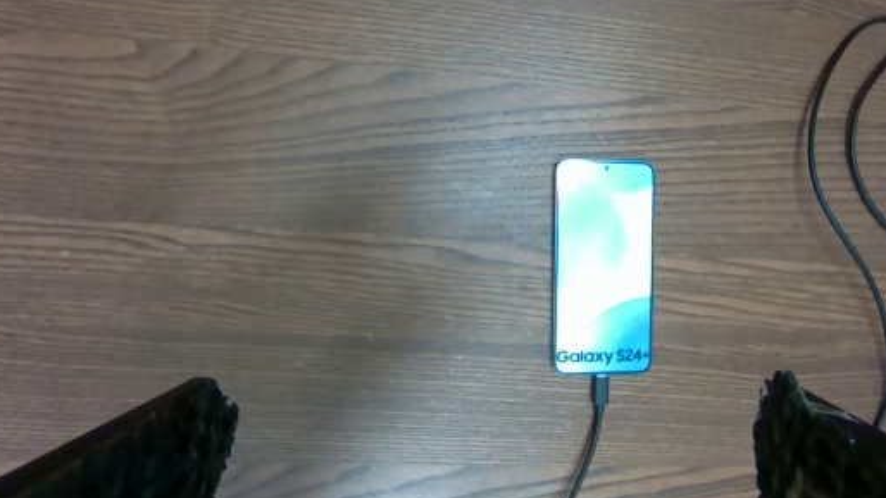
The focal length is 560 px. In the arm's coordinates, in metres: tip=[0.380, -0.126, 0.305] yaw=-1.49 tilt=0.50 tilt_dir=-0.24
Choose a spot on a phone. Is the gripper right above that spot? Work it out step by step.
Phone: pixel (600, 186)
Where the gripper would land: (426, 266)
Offset right in the picture ≈ 0.126 m
Offset up in the picture ≈ 0.059 m
Picture right, in the arm's axes = (cos(yaw), sin(yaw)) = (cos(-1.49), sin(-1.49)) = (0.081, -0.997)
Picture up, in the arm's axes = (-sin(yaw), cos(yaw)) = (0.997, 0.081)
Move = offset right * picture right + offset up * picture up = 0.126 * (0.081, -0.997) + 0.059 * (0.997, 0.081) = (0.069, -0.121) m
Target = tip + move = (0.380, -0.126) + (0.069, -0.121) = (0.449, -0.247) m
Distance to move = sqrt(0.069^2 + (-0.121)^2) = 0.139 m
Lined up (within 0.02 m)? 0.139 >= 0.02, so no
